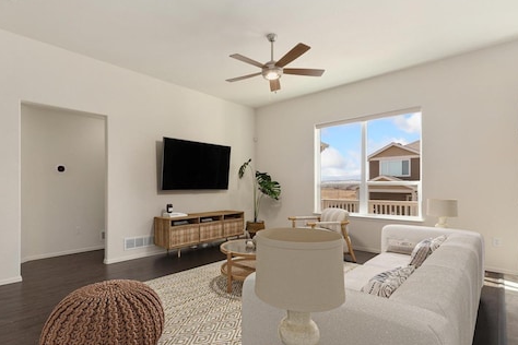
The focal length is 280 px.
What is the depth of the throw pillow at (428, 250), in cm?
210.7
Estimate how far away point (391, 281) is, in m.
1.468
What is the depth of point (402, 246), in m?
3.146
